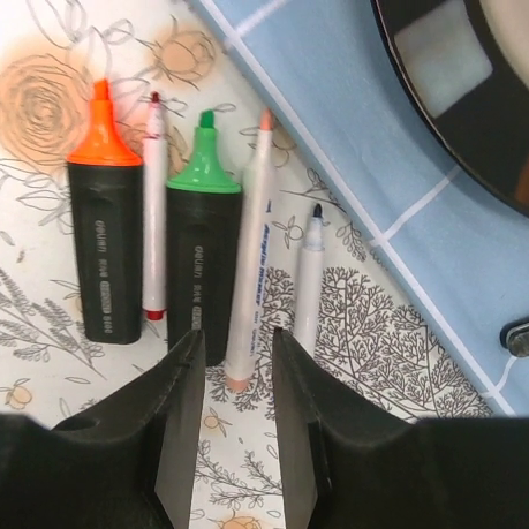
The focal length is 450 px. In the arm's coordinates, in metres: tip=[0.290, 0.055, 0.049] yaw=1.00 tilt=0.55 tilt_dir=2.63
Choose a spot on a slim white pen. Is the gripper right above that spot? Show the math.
Slim white pen: pixel (153, 143)
Going straight down, the gripper lands at: (242, 304)
Error right in the image ≈ -0.032 m
Error up in the image ≈ 0.061 m
Image right, in the arm's axes = (cos(yaw), sin(yaw)) = (cos(1.00), sin(1.00)) = (0.540, 0.841)
Image up, in the arm's axes = (-sin(yaw), cos(yaw)) = (-0.841, 0.540)
Move = error right * image right + error up * image up = -0.032 * (0.540, 0.841) + 0.061 * (-0.841, 0.540) = (-0.069, 0.006) m
New position = tip + move = (0.290, 0.055) + (-0.069, 0.006) = (0.221, 0.061) m
Length of the move = sqrt((-0.069)^2 + 0.006^2) = 0.069 m
Lined up (within 0.02 m)? 0.069 >= 0.02, so no
